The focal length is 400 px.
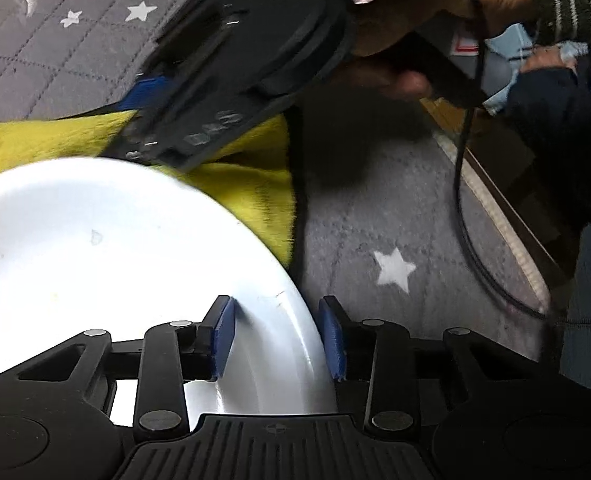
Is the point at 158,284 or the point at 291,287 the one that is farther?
the point at 158,284

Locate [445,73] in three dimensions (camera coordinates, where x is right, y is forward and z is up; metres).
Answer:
(0.071, 0.164, 0.077)

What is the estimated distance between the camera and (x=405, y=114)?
24.5 centimetres

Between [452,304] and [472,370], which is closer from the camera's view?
[472,370]

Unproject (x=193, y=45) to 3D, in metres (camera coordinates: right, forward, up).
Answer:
(-0.049, 0.170, 0.094)

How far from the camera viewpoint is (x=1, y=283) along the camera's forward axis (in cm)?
15.2

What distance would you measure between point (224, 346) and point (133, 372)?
3.5 cm

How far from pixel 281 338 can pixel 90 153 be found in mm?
125

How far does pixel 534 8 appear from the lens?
143mm

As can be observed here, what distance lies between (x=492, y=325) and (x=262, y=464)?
7.51 inches

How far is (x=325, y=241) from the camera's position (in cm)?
20.7

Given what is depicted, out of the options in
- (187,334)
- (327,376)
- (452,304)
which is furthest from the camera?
(452,304)

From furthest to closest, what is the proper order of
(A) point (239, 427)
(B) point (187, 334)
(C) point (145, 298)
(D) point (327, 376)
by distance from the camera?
(C) point (145, 298)
(D) point (327, 376)
(B) point (187, 334)
(A) point (239, 427)

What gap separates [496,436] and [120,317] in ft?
0.514

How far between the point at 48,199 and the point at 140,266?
5.3 cm

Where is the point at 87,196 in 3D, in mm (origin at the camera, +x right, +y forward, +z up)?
(-91, 155, 18)

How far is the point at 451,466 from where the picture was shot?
0.050 meters

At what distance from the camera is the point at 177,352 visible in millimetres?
88

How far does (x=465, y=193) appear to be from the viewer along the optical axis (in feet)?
0.755

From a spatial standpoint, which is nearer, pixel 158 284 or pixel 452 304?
pixel 158 284

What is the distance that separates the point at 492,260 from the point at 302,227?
11.7 centimetres

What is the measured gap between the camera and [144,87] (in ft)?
0.559

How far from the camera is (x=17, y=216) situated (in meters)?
0.150
